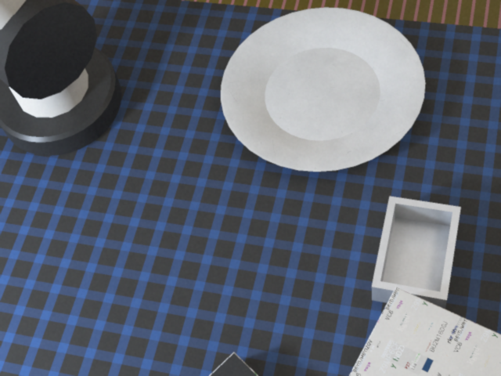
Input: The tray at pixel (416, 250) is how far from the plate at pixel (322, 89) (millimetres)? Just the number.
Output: 218
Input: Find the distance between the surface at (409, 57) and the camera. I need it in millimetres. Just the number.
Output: 925
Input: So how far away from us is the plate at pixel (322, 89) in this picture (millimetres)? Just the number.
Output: 934
